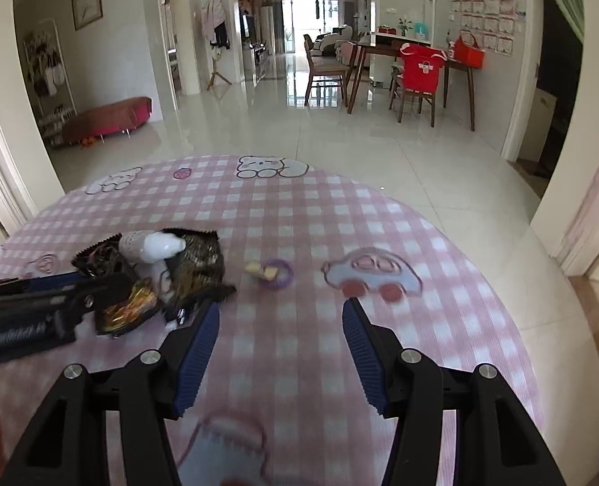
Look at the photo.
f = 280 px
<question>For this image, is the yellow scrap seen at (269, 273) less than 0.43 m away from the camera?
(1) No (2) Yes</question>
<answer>2</answer>
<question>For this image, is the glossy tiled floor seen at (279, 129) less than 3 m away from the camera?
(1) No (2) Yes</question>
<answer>2</answer>
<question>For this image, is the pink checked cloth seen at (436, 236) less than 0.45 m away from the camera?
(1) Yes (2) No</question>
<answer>1</answer>
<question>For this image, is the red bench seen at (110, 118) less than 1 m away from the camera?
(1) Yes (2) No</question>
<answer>2</answer>
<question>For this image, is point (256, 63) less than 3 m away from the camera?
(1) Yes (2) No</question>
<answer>2</answer>
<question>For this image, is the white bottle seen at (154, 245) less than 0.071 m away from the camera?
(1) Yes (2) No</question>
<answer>2</answer>
